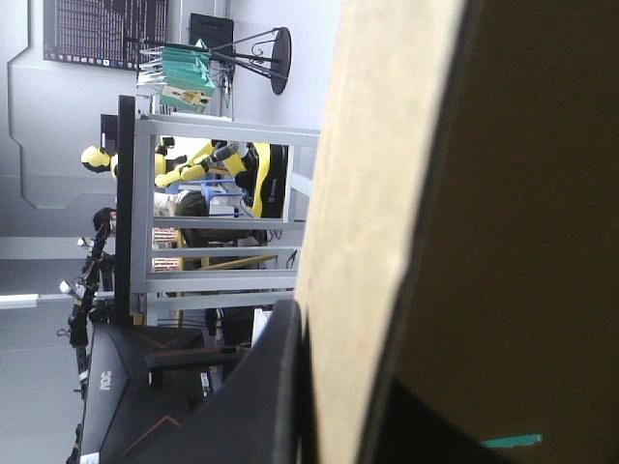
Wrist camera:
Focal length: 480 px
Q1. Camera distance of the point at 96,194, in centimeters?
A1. 489.7 cm

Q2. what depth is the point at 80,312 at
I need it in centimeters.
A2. 193.6 cm

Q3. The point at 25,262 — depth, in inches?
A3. 188.3 in

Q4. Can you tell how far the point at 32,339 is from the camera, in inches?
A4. 155.7 in

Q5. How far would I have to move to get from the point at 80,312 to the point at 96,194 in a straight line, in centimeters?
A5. 325.3 cm

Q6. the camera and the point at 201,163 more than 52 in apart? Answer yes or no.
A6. yes

